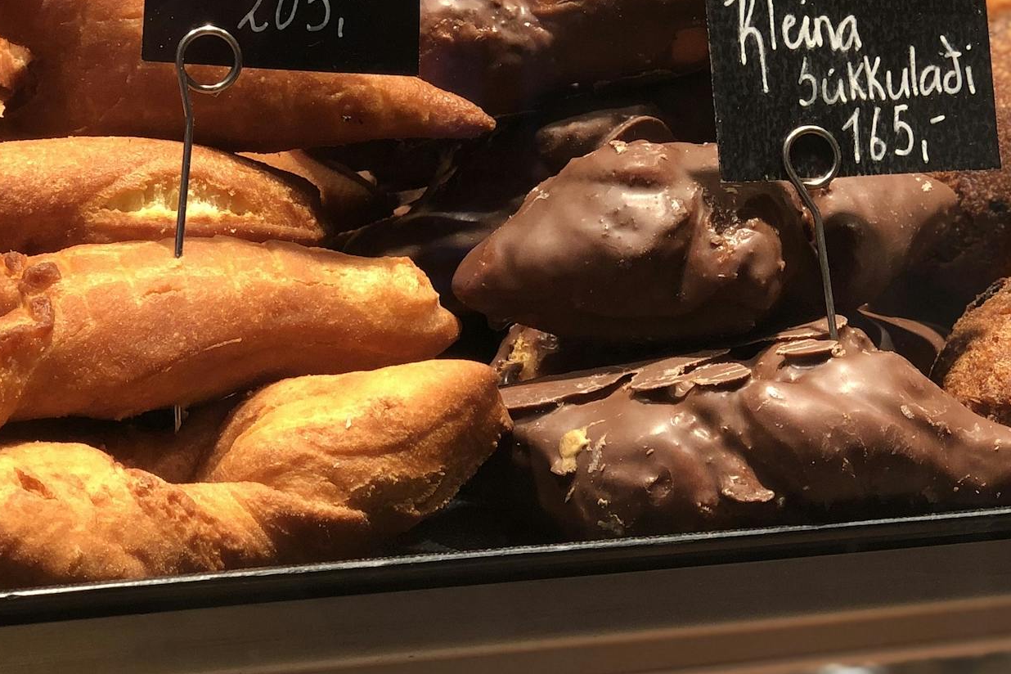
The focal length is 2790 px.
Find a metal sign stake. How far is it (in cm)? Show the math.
Pixel: (188, 138)
Opposite edges: (172, 429), (208, 24)
Apparent span = sqrt((208 - 172)^2 + (429 - 24)^2) = 407 px
Actual span: about 8.5 cm
Distance from the camera = focal length * actual span / apparent span = 2790 * 8.5 / 407 = 58.3 cm
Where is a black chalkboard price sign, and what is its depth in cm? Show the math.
Pixel: (851, 59)
Opposite edges: (710, 42), (992, 77)
Apparent span = sqrt((992 - 710)^2 + (77 - 42)^2) = 284 px
Actual span: about 6.1 cm
Distance from the camera = focal length * actual span / apparent span = 2790 * 6.1 / 284 = 59.9 cm
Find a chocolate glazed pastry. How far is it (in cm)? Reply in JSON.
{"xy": [761, 439], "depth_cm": 56.7}
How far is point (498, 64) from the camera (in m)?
0.608
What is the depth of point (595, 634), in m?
0.542
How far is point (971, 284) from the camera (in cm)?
64.5
